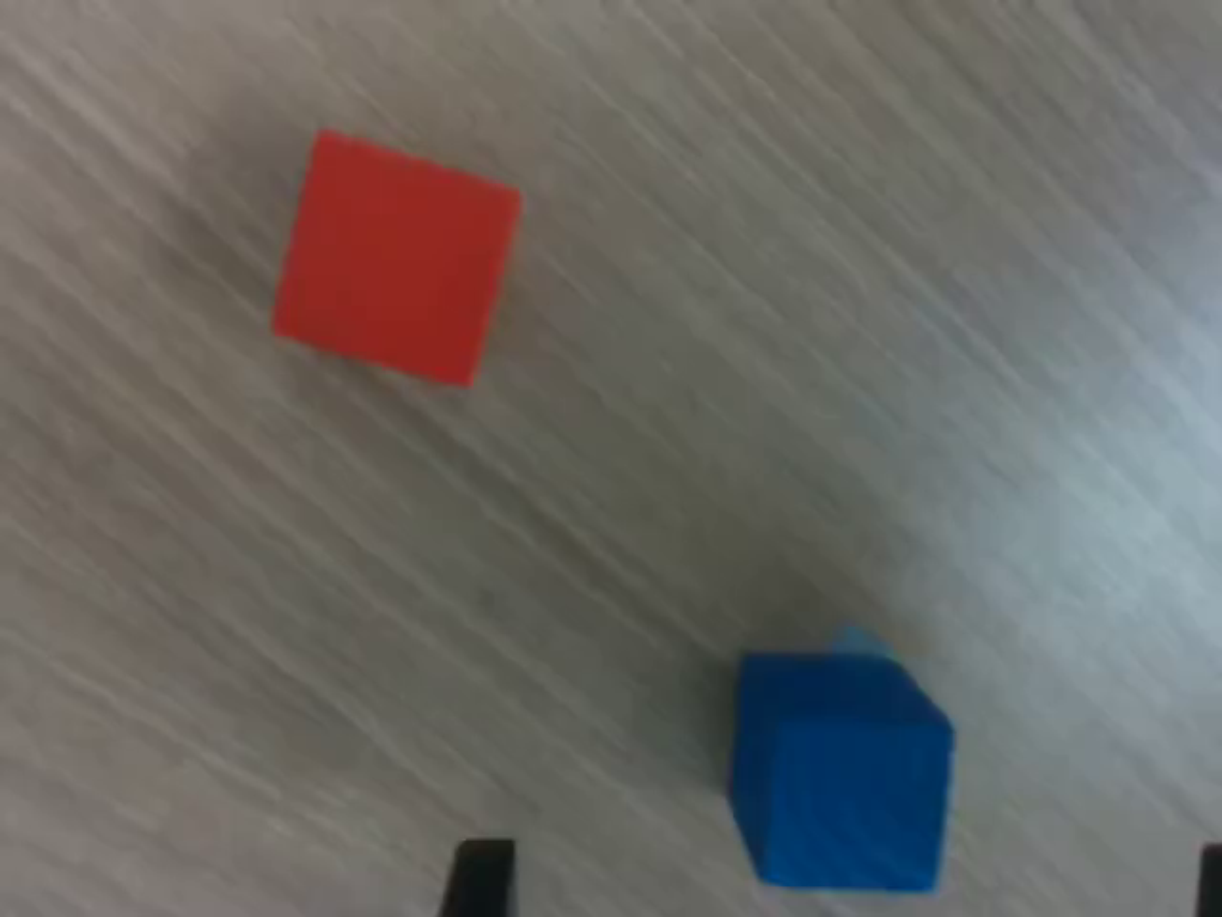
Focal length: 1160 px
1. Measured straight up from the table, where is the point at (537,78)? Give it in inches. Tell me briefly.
Relative to the table, the height of the point at (537,78) is 0.0 in.
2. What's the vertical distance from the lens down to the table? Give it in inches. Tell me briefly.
The lens's height over the table is 6.8 in.
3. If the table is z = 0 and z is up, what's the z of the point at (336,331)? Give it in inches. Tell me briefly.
Relative to the table, the height of the point at (336,331) is 1.0 in.
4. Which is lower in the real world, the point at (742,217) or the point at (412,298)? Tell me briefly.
The one that's lower is the point at (742,217).
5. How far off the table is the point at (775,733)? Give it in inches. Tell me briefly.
Relative to the table, the height of the point at (775,733) is 1.0 in.
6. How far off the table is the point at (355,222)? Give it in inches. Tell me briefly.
Relative to the table, the height of the point at (355,222) is 1.0 in.
